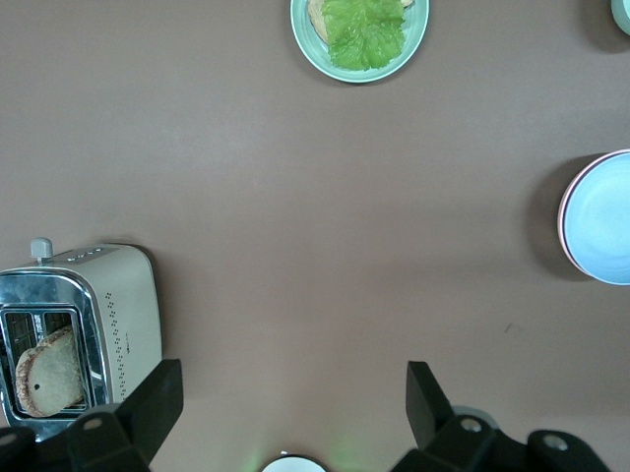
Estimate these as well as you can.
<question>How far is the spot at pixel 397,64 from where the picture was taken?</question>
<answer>55.7 cm</answer>
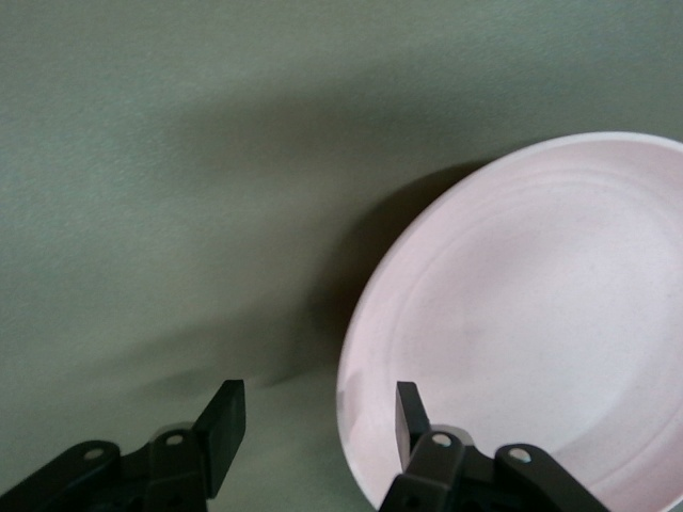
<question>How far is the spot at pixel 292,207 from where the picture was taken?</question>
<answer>15.7 cm</answer>
